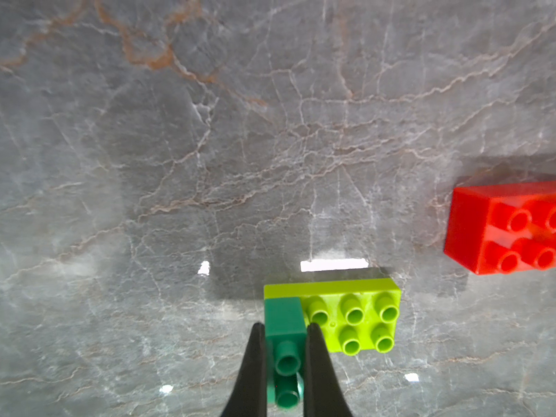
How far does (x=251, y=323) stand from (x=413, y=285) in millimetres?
78

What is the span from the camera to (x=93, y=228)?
9.0 cm

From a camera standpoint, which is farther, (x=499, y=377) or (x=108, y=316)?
(x=499, y=377)

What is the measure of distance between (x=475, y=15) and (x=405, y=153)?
0.047 metres

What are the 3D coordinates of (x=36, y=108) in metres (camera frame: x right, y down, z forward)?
(-0.078, -0.030, 0.077)

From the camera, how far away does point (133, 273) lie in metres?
0.096

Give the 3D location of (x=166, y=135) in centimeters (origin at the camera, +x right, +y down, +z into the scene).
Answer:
(-3.9, -2.4, 8.2)

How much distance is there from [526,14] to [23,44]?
6.47 inches

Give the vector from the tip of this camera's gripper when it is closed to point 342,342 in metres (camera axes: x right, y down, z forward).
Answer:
(0.025, 0.003, 0.002)

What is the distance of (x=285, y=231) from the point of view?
0.315ft

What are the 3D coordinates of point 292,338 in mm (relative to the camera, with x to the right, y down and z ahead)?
(5, 42, 80)

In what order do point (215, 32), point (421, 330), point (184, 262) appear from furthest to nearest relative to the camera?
1. point (421, 330)
2. point (184, 262)
3. point (215, 32)

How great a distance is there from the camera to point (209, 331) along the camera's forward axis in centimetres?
10.8

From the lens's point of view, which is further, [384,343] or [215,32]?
[384,343]

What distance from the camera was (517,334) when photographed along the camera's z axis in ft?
0.410

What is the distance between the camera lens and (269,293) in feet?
0.321

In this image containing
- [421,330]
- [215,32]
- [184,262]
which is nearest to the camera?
[215,32]

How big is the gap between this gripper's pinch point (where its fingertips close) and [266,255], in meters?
0.032

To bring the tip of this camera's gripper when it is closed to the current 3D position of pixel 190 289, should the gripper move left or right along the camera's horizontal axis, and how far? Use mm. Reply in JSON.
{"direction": "left", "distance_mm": 39}

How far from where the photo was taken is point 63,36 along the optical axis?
0.071 metres

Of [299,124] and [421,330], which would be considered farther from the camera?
[421,330]

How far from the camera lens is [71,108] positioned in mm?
77

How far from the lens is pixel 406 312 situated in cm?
11.4

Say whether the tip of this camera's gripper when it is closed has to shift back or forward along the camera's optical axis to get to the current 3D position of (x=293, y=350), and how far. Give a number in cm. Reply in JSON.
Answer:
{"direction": "back", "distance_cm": 1.8}

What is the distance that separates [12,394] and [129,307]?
0.072 m

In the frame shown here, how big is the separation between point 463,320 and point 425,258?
1.78 inches

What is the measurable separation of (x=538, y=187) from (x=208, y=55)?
13.5 cm
